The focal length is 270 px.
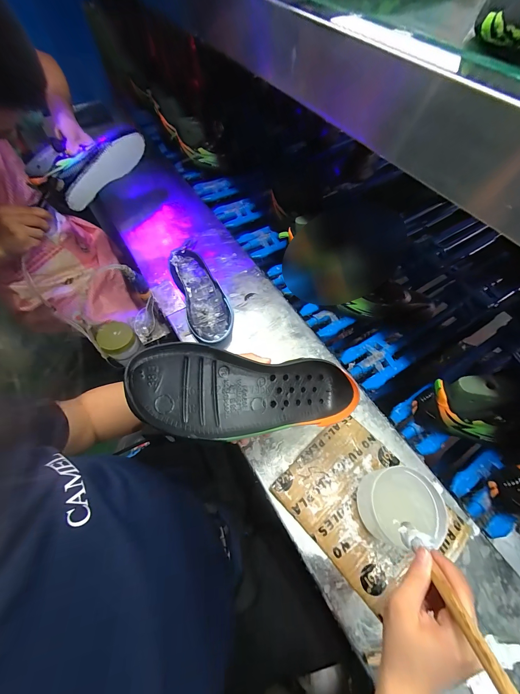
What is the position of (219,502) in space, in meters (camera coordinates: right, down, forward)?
(-0.067, 0.254, 0.446)

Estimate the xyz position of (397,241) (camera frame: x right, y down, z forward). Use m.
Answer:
(0.395, -0.302, 0.784)

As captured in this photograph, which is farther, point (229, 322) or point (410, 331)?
point (410, 331)

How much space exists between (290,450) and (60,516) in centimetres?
32.5

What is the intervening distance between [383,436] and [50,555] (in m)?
0.447

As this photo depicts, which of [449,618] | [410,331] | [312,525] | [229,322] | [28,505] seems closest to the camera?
[28,505]

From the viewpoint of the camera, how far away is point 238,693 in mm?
436

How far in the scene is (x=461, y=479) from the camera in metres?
0.463

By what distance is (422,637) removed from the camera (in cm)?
22.4

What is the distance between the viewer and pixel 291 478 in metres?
0.415

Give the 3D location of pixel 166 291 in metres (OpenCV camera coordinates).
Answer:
(-0.206, -0.123, 0.603)

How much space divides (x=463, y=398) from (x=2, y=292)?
1021mm

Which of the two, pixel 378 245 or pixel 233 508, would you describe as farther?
pixel 378 245

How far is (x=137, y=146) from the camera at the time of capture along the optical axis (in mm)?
630

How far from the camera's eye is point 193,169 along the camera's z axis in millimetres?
876

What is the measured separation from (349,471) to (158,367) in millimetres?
334

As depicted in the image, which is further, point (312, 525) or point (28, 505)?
point (312, 525)

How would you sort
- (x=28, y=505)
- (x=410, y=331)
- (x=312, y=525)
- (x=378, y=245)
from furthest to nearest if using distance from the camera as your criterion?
1. (x=378, y=245)
2. (x=410, y=331)
3. (x=312, y=525)
4. (x=28, y=505)

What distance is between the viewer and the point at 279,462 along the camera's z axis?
1.439 feet

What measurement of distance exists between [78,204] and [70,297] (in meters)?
0.240

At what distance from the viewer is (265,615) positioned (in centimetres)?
41.1

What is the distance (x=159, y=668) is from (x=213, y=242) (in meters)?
0.697

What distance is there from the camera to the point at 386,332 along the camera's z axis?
23.61 inches
